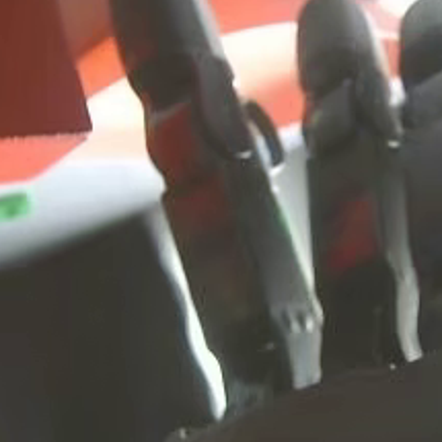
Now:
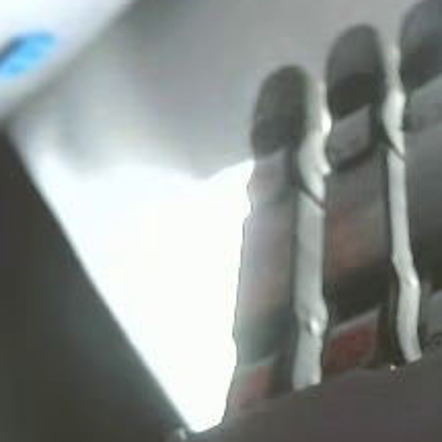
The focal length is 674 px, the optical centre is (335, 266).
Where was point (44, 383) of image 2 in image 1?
out of view
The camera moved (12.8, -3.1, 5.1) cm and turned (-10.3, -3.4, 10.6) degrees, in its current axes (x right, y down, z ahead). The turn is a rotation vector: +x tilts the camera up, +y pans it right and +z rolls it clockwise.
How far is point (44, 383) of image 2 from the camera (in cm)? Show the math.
Match in image 1: out of view, so can't triangulate
Depth by eye ≈ 78.9 cm
